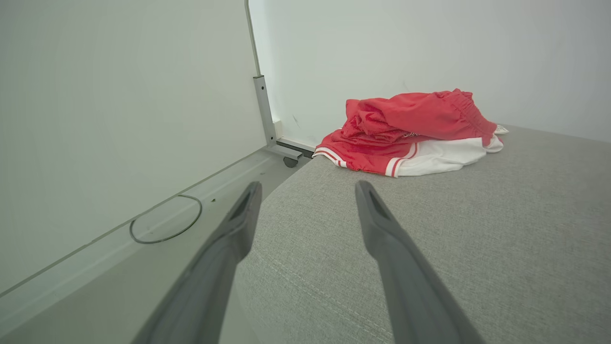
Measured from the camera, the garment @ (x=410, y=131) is 31.4 cm away.
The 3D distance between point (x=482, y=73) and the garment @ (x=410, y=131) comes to 43.9 cm.
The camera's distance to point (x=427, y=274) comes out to 6.7 cm.
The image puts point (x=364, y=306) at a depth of 21.6 cm.
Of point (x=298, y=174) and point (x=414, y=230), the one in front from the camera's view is point (x=414, y=230).
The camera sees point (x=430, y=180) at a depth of 31.1 cm.
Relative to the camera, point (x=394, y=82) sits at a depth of 70.0 cm.
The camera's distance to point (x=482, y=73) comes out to 56.5 cm.
